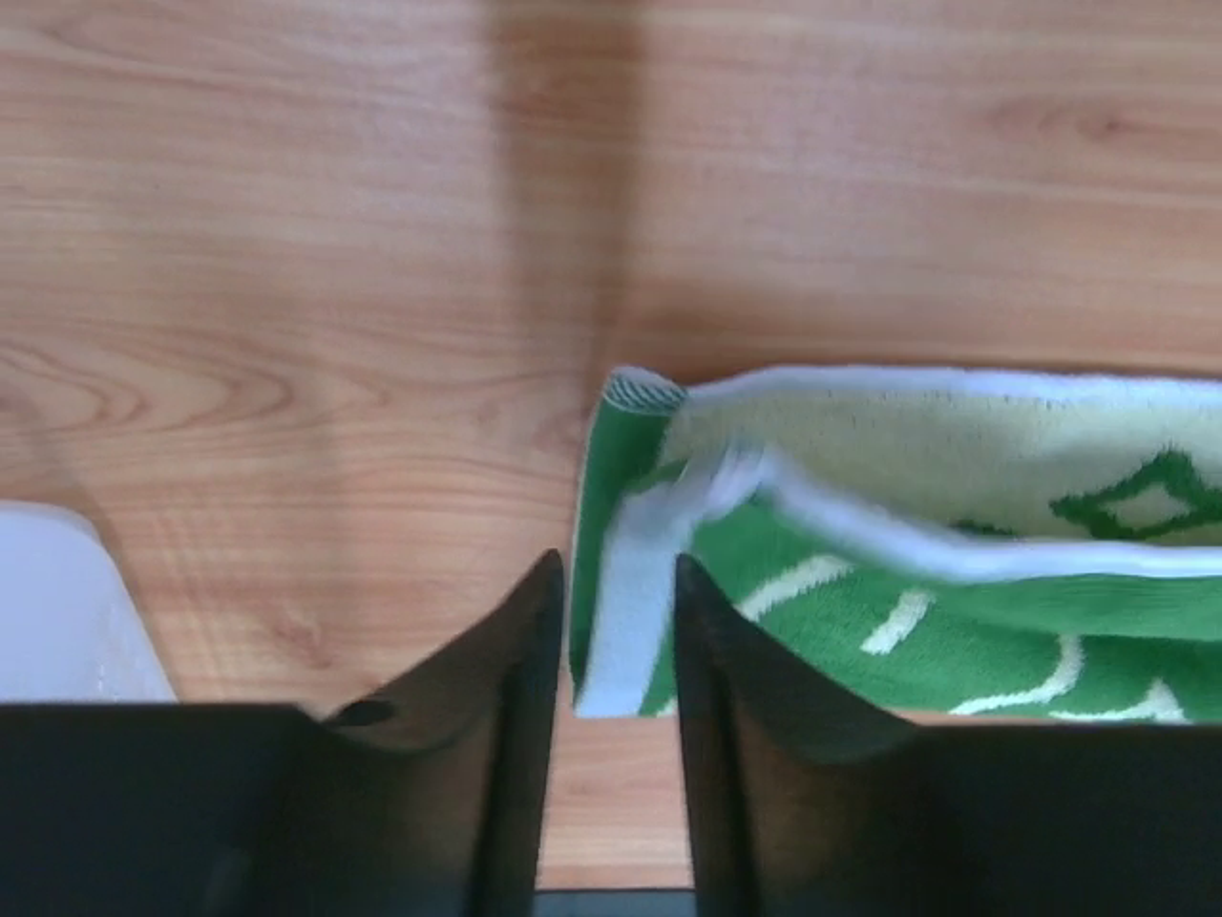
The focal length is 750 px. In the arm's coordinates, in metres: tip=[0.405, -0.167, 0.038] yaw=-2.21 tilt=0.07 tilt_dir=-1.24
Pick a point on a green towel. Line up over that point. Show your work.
Green towel: pixel (961, 539)
Spot straight below the gripper: (617, 534)
Gap right in the image ≈ 0.076 m
Gap up in the image ≈ -0.008 m
Image right, in the arm's axes = (cos(yaw), sin(yaw)) = (cos(-2.21), sin(-2.21)) = (-0.597, -0.803)
Image up, in the arm's axes = (-sin(yaw), cos(yaw)) = (0.803, -0.597)
Move = gap right * image right + gap up * image up = 0.076 * (-0.597, -0.803) + (-0.008) * (0.803, -0.597) = (-0.052, -0.056) m
Target = tip + move = (0.405, -0.167) + (-0.052, -0.056) = (0.353, -0.223) m
Distance to move = sqrt((-0.052)^2 + (-0.056)^2) = 0.076 m
Lined up before the move (within 0.02 m)? 0.076 >= 0.02, so no
